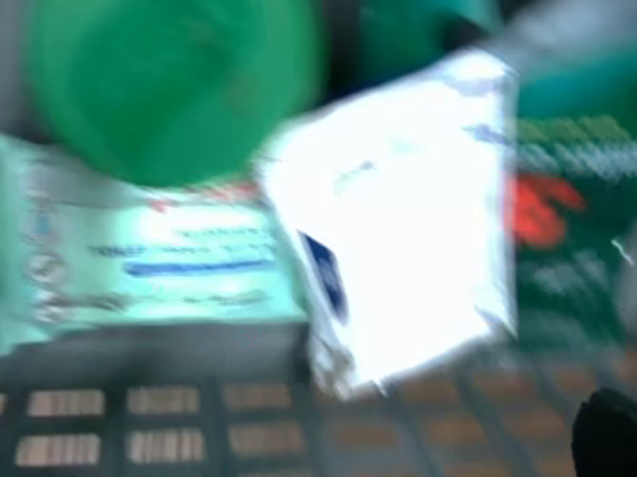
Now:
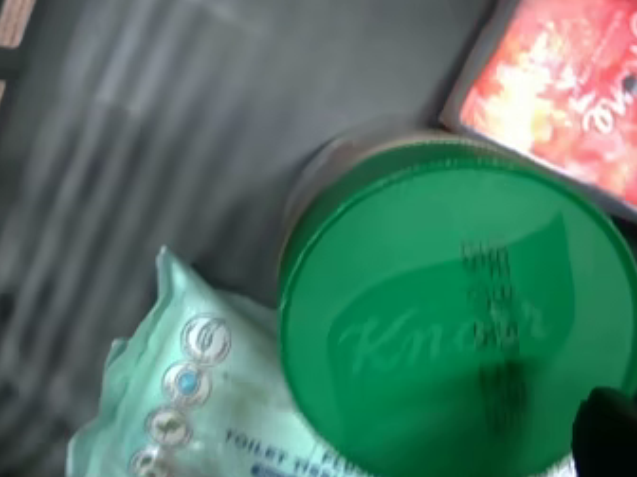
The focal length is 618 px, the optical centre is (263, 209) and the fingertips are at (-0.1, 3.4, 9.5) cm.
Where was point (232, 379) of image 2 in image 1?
[73, 204]
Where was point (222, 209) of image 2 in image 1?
[10, 77]
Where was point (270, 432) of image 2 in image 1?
[123, 234]
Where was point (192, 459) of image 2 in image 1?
[78, 285]
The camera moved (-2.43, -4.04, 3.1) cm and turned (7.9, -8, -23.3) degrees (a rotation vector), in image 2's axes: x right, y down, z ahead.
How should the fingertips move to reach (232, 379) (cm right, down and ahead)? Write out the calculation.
Same point in image 1: (73, 204)
Lens distortion: small
Corrected for the turn = (73, 204) rotated by (-7.9, 8, 23.3) degrees = (162, 230)
Parallax in y = 230 − 379 = -149 px
Pixels from centre = 230 − 209 = 21 px
Depth = (focal length × move down − pixels from centre × move ahead) / parallax = (618 × (-4.04) − 21 × 3.1) / (-149) = (-2496.72 − 65.1) / (-149) = -2561.82 / (-149) = 17.2 cm
Right of the camera = (x − centre x) × depth / focal length = (232 − 263) × 17.2 / 618 = -0.9 cm
Down from the camera = (y − centre y) × depth / focal length = (379 − 209) × 17.2 / 618 = 4.7 cm
Offset = (right, down, depth) − fingertips = (-0.9, 4.7, 17.2) − (-0.1, 3.4, 9.5) = (-0.8, 1.3, 7.7) cm
Between the fingers? no
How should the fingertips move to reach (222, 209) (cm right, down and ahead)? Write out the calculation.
Same point in image 1: (10, 77)
Lens distortion: small
Corrected for the turn = (10, 77) rotated by (-7.9, 8, 23.3) degrees = (160, 99)
Parallax in y = 99 − 209 = -110 px
Pixels from centre = 99 − 209 = -110 px
Depth = (focal length × move down − pixels from centre × move ahead) / parallax = (618 × (-4.04) − (-110) × 3.1) / (-110) = (-2496.72 − (-341)) / (-110) = -2155.72 / (-110) = 19.6 cm
Right of the camera = (x − centre x) × depth / focal length = (222 − 263) × 19.6 / 618 = -1.3 cm
Down from the camera = (y − centre y) × depth / focal length = (209 − 209) × 19.6 / 618 = 0.0 cm
Offset = (right, down, depth) − fingertips = (-1.3, 0.0, 19.6) − (-0.1, 3.4, 9.5) = (-1.2, -3.4, 10.1) cm
Between the fingers? no
